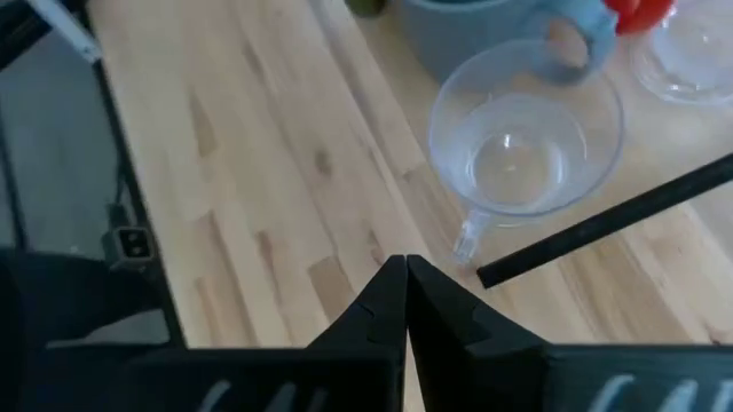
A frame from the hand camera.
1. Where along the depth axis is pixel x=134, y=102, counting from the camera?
That's 52.6 cm.
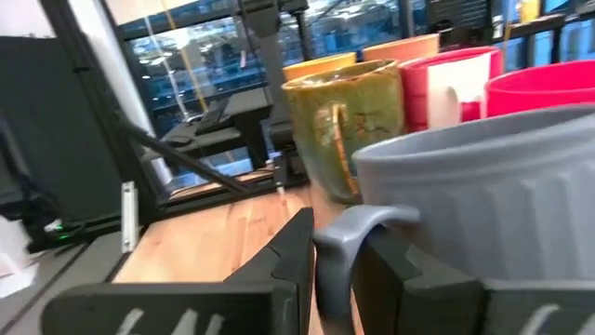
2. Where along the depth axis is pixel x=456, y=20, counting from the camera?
That's 205.4 cm.
